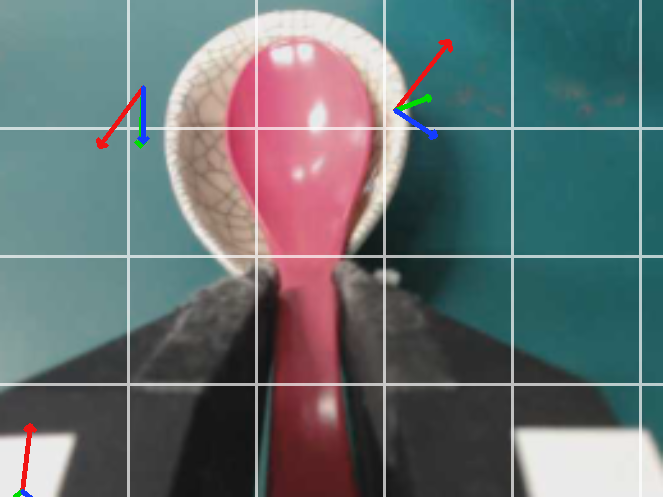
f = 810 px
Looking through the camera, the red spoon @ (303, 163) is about nineteen centimetres away.
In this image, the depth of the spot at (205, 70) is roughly twenty-two centimetres.
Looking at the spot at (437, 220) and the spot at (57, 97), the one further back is the spot at (57, 97).
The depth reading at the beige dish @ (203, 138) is twenty-one centimetres.
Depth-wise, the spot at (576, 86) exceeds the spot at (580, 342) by four centimetres.
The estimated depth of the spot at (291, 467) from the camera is twelve centimetres.
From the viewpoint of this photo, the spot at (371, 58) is twenty-one centimetres away.
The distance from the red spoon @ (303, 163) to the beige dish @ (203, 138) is three centimetres.
